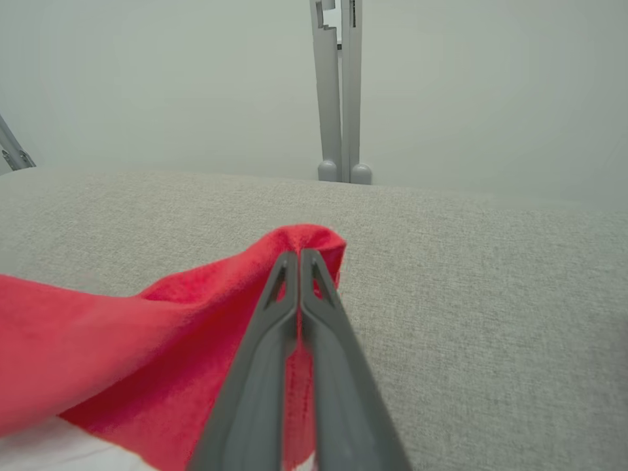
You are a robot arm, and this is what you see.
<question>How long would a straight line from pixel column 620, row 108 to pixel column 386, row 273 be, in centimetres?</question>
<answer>46.2 cm</answer>
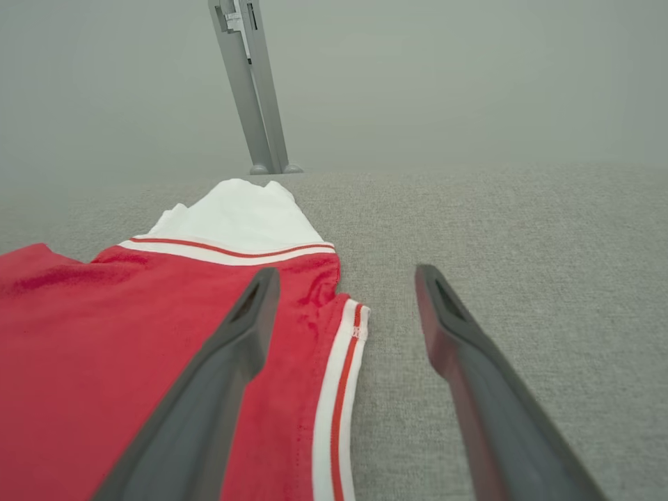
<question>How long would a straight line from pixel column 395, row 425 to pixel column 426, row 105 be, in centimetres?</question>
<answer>53.2 cm</answer>
